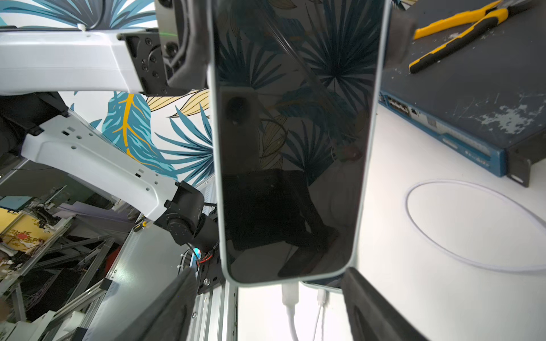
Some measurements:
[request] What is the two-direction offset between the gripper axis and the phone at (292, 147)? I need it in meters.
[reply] right: 0.010 meters; up: 0.057 meters
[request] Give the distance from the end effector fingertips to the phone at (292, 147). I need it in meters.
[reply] ~0.061 meters
